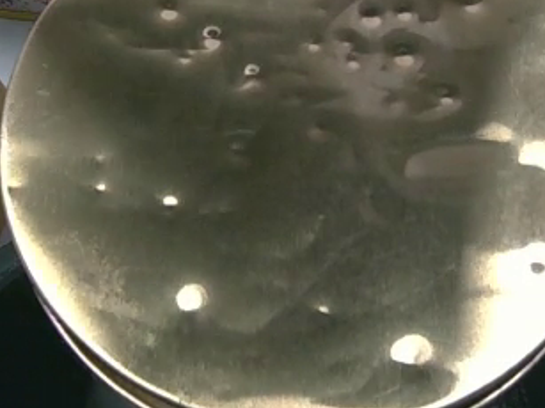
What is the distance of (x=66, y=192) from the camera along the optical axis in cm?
8.7

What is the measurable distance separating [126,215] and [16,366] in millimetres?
35

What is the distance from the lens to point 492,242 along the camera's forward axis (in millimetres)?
82

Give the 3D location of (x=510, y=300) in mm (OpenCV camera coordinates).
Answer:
(27, 11, 80)

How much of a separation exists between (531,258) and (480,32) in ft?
0.104

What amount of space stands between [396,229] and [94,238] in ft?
0.117

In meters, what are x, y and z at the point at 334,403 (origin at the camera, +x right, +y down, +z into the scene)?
(0.007, 0.021, 0.077)

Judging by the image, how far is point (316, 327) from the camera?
7.9cm

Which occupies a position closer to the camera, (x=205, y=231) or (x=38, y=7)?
(x=205, y=231)

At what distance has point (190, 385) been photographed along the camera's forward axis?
0.078 metres

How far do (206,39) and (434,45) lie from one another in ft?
0.101

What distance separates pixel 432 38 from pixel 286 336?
0.144 ft

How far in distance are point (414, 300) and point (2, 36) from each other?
0.466ft

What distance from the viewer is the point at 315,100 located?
8.9 cm

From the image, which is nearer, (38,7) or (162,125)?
(162,125)

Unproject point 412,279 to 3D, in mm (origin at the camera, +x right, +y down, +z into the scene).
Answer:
(16, 9, 81)

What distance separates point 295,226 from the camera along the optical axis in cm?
8.4

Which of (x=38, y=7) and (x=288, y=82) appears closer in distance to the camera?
(x=288, y=82)

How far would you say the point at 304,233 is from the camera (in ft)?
0.273

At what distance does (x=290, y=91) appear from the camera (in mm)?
90

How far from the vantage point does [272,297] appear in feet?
0.265
